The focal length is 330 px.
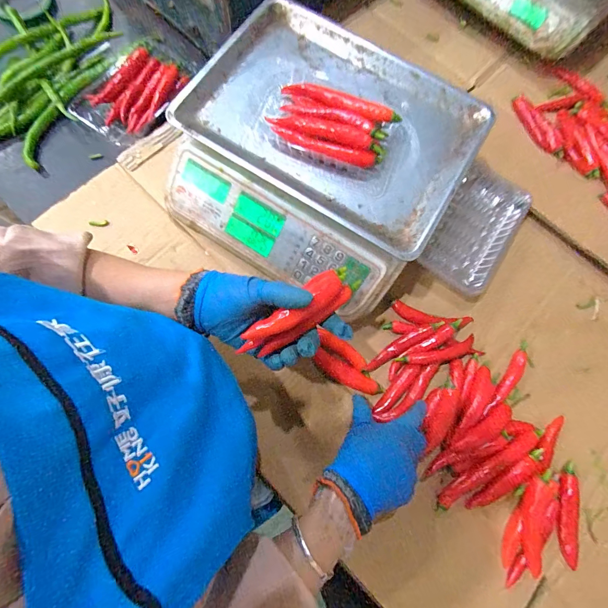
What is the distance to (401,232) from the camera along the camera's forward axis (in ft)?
1.231

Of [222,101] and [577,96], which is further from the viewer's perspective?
[577,96]

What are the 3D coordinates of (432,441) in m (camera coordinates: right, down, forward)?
(0.155, 0.164, 0.416)

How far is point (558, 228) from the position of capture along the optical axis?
49.1cm

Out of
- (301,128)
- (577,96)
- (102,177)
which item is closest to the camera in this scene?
(301,128)

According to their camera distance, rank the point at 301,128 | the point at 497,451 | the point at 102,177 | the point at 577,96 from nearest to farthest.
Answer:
the point at 301,128
the point at 497,451
the point at 102,177
the point at 577,96

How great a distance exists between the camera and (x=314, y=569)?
0.310 m

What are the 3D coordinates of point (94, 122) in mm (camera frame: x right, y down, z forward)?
(-326, -284, 487)

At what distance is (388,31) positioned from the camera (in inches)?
22.10

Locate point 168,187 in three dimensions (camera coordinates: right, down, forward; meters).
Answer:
(-0.186, -0.160, 0.437)

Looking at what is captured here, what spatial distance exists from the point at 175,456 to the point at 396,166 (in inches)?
14.71

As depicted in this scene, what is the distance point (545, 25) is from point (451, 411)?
62.7 centimetres

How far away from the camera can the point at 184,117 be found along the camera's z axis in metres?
0.374

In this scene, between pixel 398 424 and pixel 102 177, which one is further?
pixel 102 177

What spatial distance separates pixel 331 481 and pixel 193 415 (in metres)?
0.160

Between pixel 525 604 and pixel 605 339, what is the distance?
34.7cm

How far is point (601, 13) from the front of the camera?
0.489m

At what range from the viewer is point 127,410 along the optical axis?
200mm

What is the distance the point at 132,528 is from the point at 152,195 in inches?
17.12

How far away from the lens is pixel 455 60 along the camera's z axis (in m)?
0.572

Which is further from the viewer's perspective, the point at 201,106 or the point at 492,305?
the point at 492,305

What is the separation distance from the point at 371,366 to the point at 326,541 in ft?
0.649

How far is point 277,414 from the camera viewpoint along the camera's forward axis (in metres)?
0.434
